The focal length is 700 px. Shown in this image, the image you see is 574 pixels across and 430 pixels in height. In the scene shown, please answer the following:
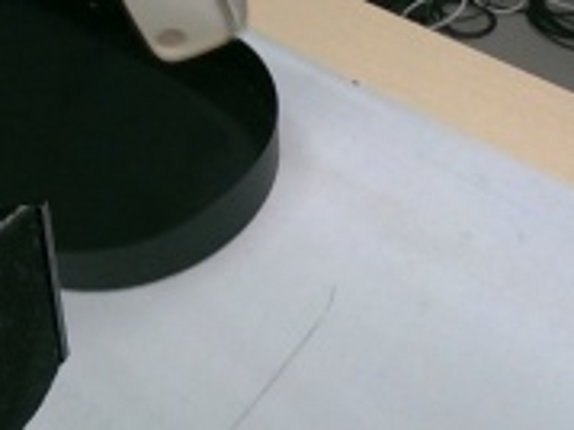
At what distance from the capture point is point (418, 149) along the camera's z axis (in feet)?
1.101

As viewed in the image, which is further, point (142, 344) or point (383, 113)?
point (383, 113)

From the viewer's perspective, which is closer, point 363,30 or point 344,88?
point 344,88

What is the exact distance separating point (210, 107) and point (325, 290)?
4.80 inches

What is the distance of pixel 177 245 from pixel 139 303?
0.098ft

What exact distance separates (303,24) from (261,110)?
0.112 metres

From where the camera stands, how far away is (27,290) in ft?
0.277

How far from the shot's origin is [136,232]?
31.0 cm

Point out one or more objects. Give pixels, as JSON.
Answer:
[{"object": "tray", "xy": [184, 213]}]

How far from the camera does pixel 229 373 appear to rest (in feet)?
0.881

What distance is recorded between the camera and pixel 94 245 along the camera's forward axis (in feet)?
1.009

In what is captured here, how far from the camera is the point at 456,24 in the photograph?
141.9 centimetres

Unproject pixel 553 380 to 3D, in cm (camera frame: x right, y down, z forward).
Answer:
(10.1, 6.2, 26.0)

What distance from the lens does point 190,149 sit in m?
0.339

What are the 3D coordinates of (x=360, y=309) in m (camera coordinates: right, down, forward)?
(0.030, 0.038, 0.283)

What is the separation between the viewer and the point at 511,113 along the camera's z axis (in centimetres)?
37.5

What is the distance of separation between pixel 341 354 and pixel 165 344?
0.227ft
